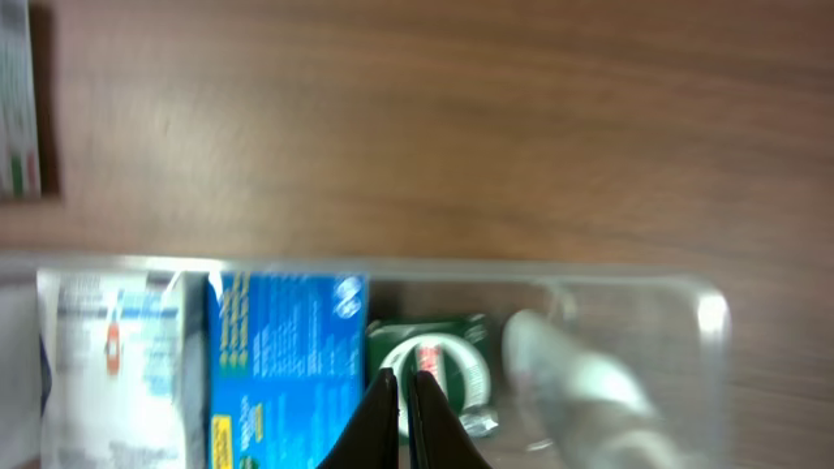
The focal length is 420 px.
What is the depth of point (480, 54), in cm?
24.3
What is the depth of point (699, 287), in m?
0.240
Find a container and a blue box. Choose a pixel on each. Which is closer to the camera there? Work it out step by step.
Container: pixel (644, 314), depth ≈ 24.1 cm
Blue box: pixel (284, 317), depth ≈ 21.1 cm
Depths: 21.1 < 24.1
Closer: blue box
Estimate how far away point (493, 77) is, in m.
0.243
